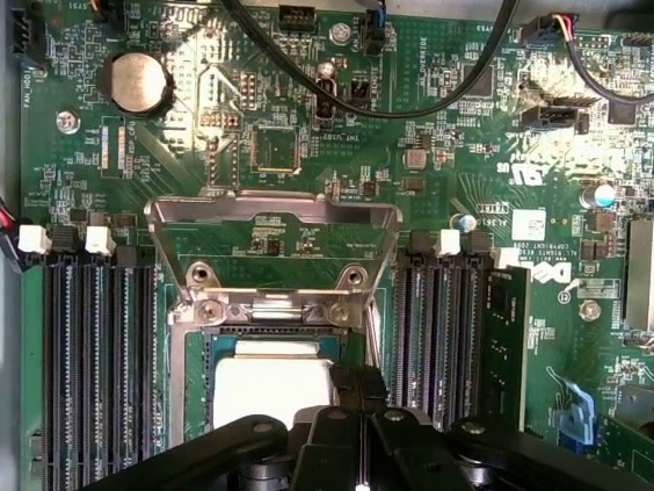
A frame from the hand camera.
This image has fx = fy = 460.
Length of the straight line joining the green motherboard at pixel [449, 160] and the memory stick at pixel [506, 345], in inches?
2.7
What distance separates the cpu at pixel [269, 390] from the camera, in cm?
15.9
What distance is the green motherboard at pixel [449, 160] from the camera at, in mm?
170
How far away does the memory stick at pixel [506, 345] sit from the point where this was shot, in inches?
6.0
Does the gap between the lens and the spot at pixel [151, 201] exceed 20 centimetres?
no
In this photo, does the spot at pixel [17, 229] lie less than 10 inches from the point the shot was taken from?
yes
